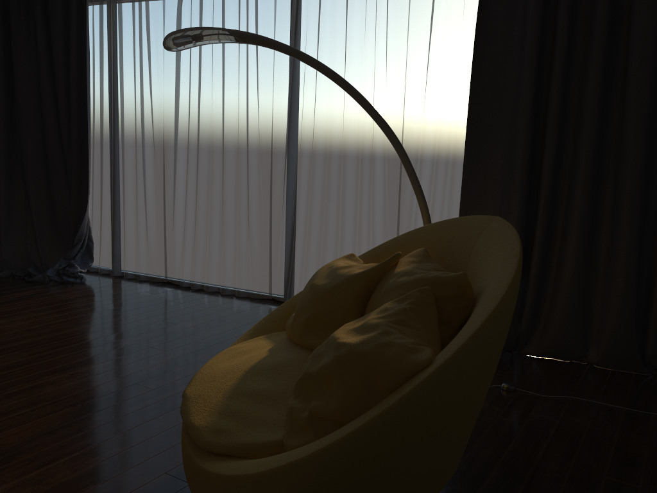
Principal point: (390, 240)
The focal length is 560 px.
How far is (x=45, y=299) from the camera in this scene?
4363 mm

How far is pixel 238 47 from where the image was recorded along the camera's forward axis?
450 cm

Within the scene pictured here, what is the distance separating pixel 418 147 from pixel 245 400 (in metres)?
2.60

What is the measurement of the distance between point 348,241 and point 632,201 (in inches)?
79.8

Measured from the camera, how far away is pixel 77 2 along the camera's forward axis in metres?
4.78

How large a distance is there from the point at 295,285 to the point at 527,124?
223cm

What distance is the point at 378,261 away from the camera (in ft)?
8.63

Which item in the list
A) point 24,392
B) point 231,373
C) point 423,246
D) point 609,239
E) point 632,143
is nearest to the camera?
point 231,373

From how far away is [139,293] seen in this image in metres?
4.70

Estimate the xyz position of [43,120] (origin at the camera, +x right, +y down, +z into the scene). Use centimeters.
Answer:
(-312, -108, 508)

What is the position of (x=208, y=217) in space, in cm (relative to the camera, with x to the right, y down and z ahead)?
(-154, -20, 477)

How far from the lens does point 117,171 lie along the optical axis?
5.09 metres

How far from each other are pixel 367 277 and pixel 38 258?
4457 millimetres

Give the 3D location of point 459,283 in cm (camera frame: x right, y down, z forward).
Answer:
(22, 14, 181)

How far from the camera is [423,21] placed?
3.87m

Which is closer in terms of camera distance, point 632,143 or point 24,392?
point 24,392

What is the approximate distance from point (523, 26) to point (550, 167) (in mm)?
832

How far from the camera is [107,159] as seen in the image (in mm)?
5108

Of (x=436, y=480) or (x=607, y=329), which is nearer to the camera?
(x=436, y=480)

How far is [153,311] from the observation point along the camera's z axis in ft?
13.7

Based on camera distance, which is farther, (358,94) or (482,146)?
(482,146)

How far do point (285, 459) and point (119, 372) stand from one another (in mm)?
2047

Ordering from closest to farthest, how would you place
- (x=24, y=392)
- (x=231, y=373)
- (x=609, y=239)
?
(x=231, y=373), (x=24, y=392), (x=609, y=239)
